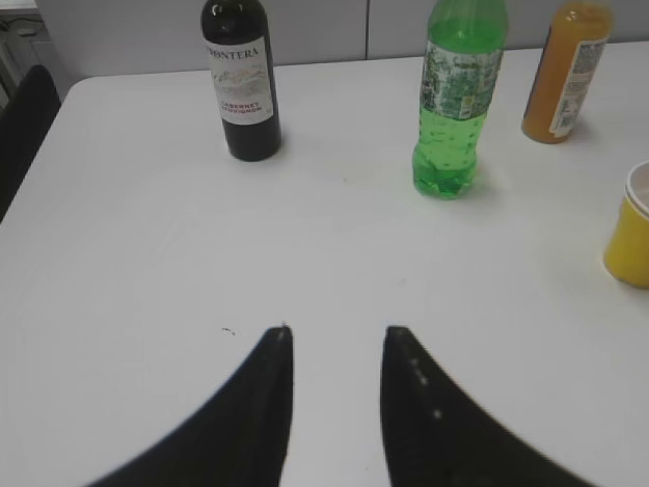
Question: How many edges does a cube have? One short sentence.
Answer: A cube has twelve edges.

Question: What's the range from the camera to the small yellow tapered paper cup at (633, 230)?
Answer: 39.6 cm.

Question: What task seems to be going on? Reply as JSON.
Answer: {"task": "unclear, possibly reaching for an object on a table", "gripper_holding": null}

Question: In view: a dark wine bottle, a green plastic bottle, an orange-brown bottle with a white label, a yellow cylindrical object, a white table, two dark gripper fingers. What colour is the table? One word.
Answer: White

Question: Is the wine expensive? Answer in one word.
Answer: Unknown

